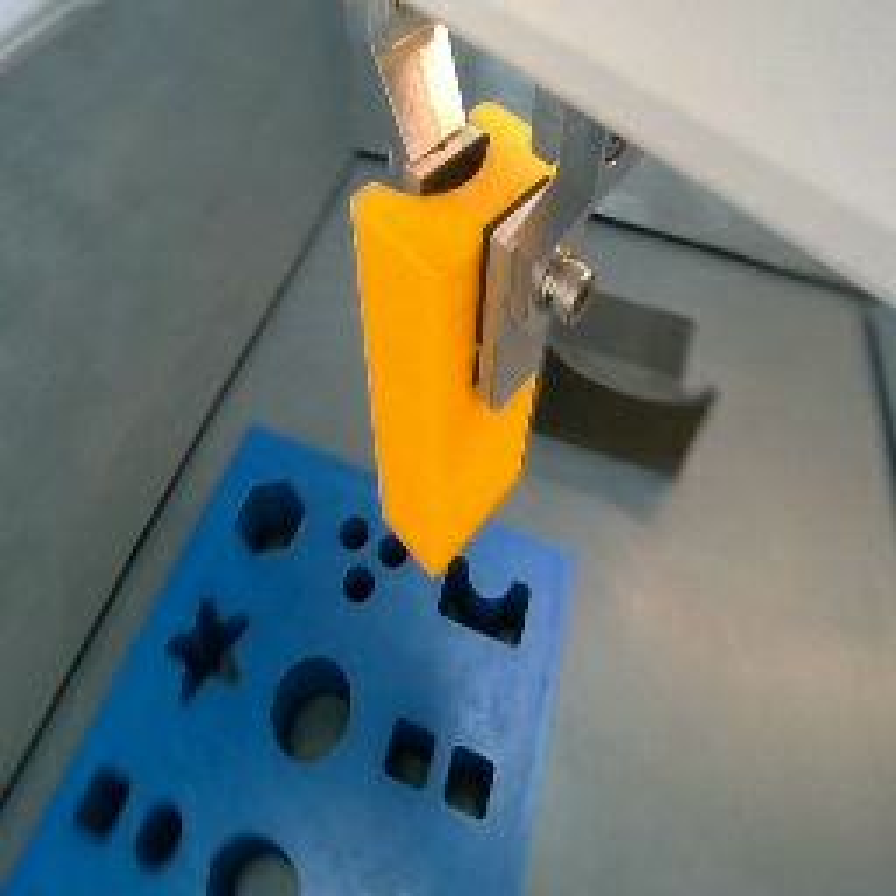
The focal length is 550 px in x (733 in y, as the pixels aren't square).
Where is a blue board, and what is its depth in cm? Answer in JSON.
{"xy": [295, 687], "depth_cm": 31.8}
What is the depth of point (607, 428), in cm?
42.0
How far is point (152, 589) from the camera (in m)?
0.372
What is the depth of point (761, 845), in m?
0.312
